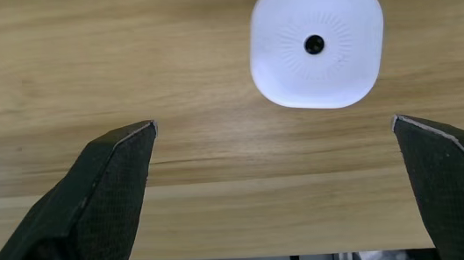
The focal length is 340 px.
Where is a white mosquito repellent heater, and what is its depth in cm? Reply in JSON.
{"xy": [317, 21], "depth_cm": 12.2}
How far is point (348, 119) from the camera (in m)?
0.178
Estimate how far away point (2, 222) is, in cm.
23.1
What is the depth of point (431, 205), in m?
0.084
